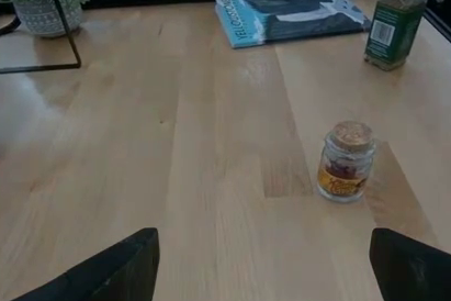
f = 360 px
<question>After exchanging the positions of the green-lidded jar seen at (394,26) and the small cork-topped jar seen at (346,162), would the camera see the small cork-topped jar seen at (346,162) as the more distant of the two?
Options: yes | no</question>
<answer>yes</answer>
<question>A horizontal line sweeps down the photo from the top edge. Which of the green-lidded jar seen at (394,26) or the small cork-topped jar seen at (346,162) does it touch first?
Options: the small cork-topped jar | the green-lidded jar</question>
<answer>the green-lidded jar</answer>
